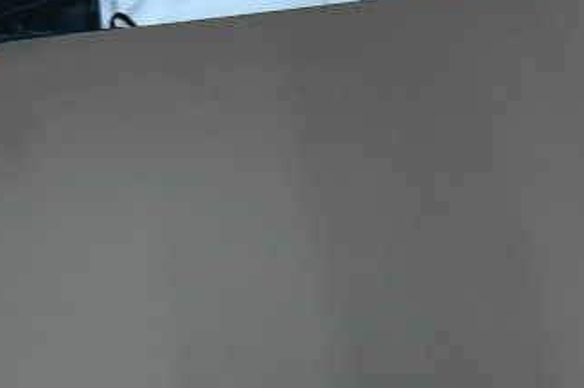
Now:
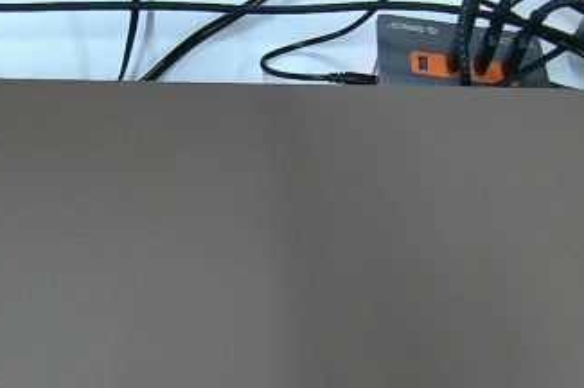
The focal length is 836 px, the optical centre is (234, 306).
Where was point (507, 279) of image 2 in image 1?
out of view
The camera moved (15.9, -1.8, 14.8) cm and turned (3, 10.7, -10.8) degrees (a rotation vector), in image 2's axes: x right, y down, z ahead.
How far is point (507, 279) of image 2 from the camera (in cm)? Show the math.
Match in image 1: out of view, so can't triangulate
Estimated depth ≈ 32.1 cm
